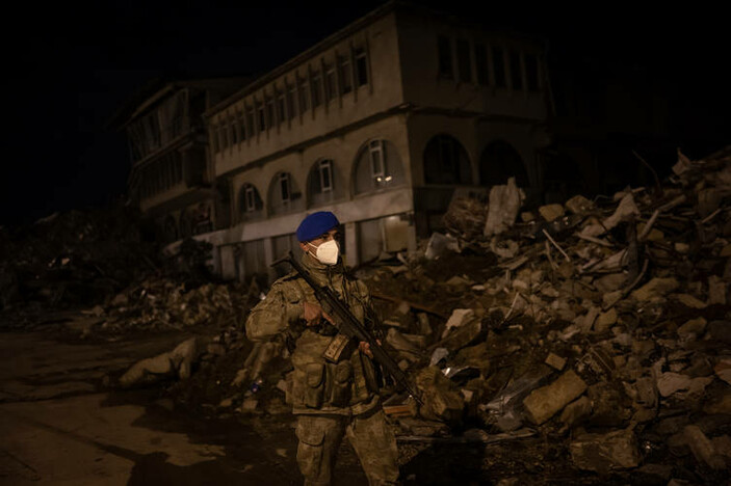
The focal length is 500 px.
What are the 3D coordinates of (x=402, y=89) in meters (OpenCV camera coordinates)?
(1.26, -5.17, 16.86)

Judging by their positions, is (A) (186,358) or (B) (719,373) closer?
(B) (719,373)

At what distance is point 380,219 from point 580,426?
45.0 ft

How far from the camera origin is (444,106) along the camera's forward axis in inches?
703

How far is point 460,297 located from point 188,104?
83.3ft

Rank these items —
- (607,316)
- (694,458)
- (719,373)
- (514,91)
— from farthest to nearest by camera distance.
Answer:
(514,91) → (607,316) → (719,373) → (694,458)

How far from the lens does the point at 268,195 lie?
24.1m

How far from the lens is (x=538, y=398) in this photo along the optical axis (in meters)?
5.31

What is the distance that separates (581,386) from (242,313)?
25.7ft

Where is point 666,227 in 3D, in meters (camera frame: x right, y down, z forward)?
(5.08, -0.25, 8.45)

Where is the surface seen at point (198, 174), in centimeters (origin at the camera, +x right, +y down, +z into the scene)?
(-990, -403, 2958)

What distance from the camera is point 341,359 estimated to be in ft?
10.8

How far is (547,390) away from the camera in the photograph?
533 cm

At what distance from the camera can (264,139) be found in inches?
936

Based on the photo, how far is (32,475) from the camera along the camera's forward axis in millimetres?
4898

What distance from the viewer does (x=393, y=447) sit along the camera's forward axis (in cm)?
334

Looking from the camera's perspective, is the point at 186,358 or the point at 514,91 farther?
the point at 514,91

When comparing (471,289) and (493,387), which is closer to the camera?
(493,387)

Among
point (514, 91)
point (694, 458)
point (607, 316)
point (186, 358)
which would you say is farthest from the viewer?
point (514, 91)

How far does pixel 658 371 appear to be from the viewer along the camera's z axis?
560cm

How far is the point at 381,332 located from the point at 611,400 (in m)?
3.10

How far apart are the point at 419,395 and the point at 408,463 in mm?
1491

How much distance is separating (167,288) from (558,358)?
18255 millimetres
